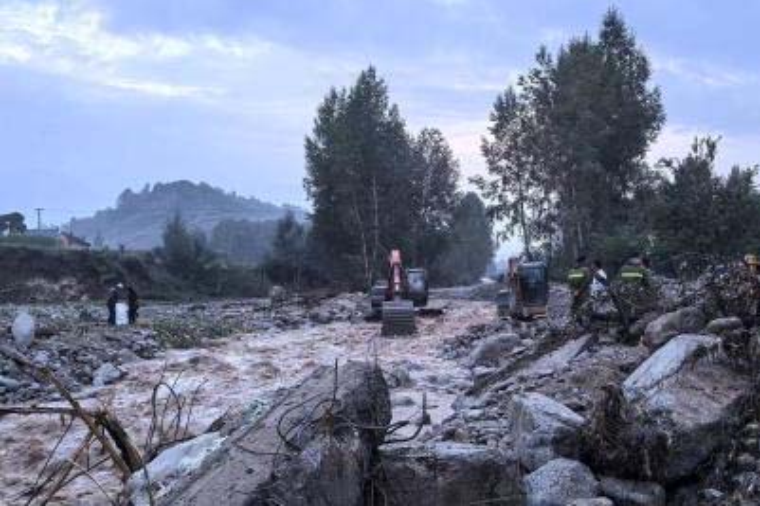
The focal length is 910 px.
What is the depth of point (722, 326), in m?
8.641
